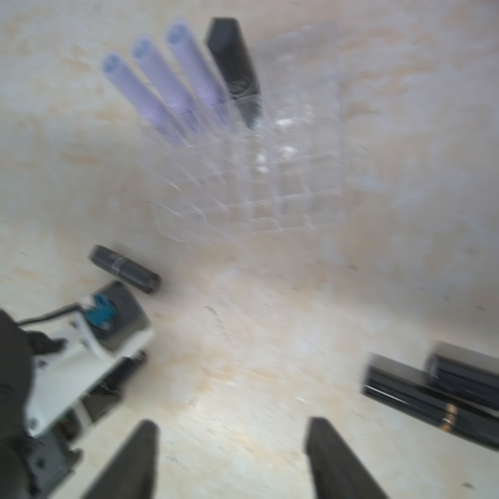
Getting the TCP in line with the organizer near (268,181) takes 3 cm right and 4 cm up.
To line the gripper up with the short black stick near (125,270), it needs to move 10 cm left.
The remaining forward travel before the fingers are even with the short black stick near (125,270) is 17 cm.
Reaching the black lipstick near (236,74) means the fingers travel 0 cm right, 11 cm up and 14 cm forward.
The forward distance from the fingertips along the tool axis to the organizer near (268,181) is 18 cm.
